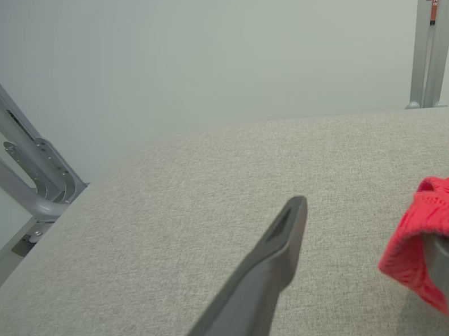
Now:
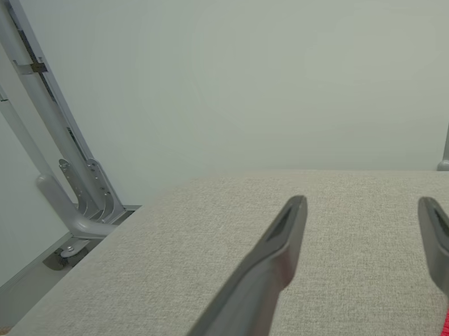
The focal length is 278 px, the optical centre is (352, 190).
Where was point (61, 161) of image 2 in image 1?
[6, 144]
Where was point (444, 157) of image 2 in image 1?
[411, 98]
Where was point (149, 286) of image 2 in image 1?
[114, 245]
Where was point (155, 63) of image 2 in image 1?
[87, 21]
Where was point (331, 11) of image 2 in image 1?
out of view
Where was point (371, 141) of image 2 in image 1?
[336, 89]
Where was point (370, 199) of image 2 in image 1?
[333, 141]
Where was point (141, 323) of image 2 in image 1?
[111, 279]
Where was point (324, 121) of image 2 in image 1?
[284, 71]
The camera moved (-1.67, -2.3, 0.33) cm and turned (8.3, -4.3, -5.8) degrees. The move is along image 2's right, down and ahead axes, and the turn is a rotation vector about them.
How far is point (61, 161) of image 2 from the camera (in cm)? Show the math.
Match in image 1: (6, 144)
Lens distortion: too large to triangulate
Depth ≈ 75.3 cm
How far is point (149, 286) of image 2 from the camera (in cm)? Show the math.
Match in image 1: (114, 245)
Lens distortion: too large to triangulate
Depth ≈ 24.8 cm
